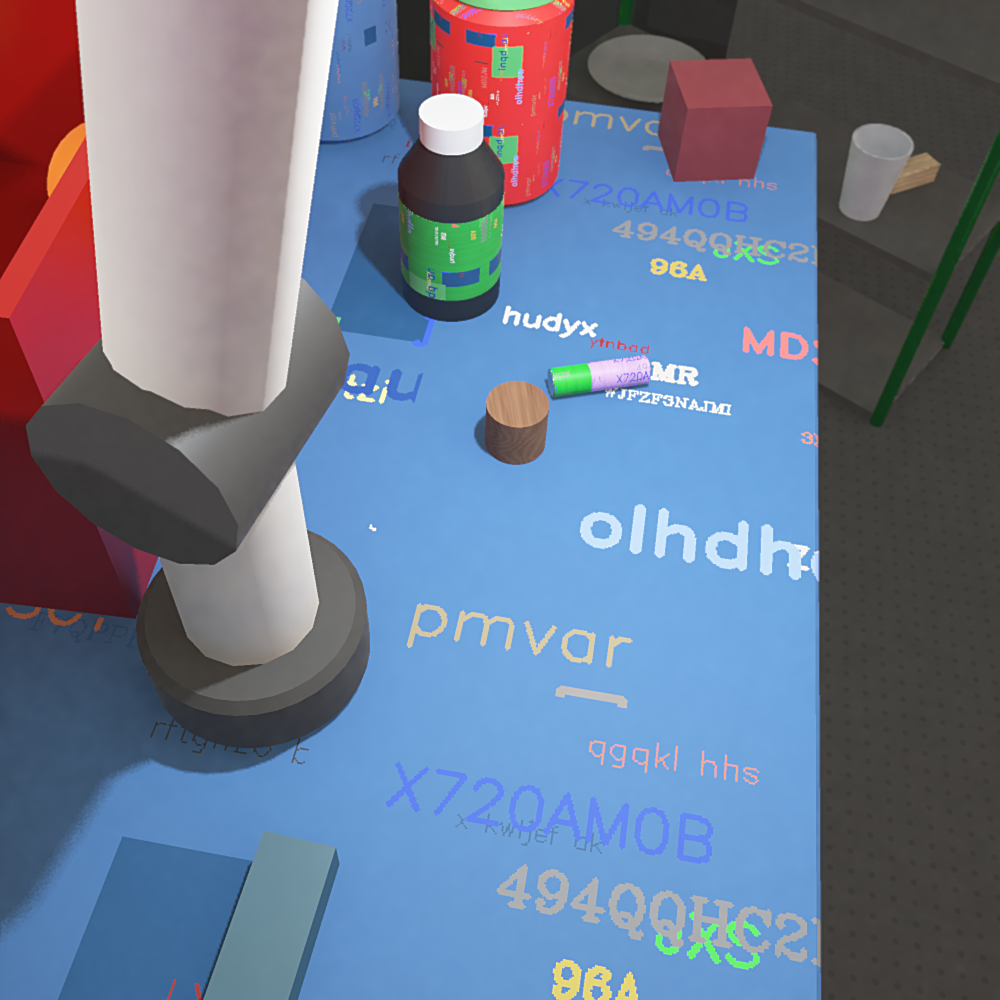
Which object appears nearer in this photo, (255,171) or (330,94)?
(255,171)

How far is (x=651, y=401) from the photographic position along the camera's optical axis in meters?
0.555

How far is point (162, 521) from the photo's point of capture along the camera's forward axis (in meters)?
0.326

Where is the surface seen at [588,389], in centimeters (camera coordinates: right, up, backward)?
(4.4, 5.5, -55.0)

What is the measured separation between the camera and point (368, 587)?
0.481m

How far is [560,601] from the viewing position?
480 millimetres

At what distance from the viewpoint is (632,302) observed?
0.600 meters

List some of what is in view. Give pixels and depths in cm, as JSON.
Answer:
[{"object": "battery", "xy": [598, 376], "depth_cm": 54.7}, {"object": "block", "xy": [713, 119], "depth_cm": 63.6}]

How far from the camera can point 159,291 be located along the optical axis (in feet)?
0.869

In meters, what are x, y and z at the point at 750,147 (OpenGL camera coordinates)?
(0.148, 0.208, -0.653)

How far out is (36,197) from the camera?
63.1 centimetres

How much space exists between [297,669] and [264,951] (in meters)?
0.098

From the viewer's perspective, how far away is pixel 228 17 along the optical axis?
0.672ft

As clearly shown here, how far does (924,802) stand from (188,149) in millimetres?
1323

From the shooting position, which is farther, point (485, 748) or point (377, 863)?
point (485, 748)

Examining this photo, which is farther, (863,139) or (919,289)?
(919,289)

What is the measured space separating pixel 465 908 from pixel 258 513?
16.9 cm

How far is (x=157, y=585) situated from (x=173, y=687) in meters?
0.046
